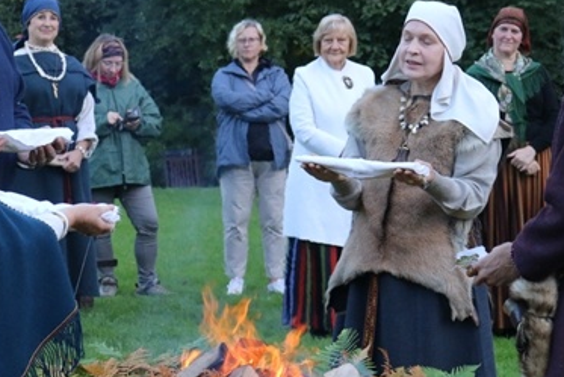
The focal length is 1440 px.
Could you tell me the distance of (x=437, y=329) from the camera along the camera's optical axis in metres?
5.04

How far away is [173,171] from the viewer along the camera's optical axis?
23971 millimetres

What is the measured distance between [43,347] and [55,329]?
0.06m

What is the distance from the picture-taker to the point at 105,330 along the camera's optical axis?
908 centimetres

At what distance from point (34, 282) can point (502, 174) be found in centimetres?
556

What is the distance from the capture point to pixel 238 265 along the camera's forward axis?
428 inches

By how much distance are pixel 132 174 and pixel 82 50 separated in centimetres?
1431

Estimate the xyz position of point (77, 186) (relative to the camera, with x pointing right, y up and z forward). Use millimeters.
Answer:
(-1337, 11, 9494)

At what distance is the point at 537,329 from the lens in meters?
4.10

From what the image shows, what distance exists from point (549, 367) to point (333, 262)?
5058mm

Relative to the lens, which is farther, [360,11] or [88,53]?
[360,11]

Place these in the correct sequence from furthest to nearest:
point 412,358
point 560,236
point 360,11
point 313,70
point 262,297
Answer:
point 360,11, point 262,297, point 313,70, point 412,358, point 560,236

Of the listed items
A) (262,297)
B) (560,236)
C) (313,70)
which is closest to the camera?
(560,236)

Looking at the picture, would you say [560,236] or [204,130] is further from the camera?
[204,130]

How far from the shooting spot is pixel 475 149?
5052 mm

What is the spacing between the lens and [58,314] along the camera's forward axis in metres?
4.11

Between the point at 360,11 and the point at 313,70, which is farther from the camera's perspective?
the point at 360,11

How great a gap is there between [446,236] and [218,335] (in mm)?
1122

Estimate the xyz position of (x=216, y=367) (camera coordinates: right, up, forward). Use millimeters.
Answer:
(-181, -498, 4056)

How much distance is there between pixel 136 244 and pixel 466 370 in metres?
6.80

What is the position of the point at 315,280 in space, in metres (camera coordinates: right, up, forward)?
(0.21, -0.58, 9.16)

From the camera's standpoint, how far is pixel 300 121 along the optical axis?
8.76 m

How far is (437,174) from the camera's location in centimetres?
489
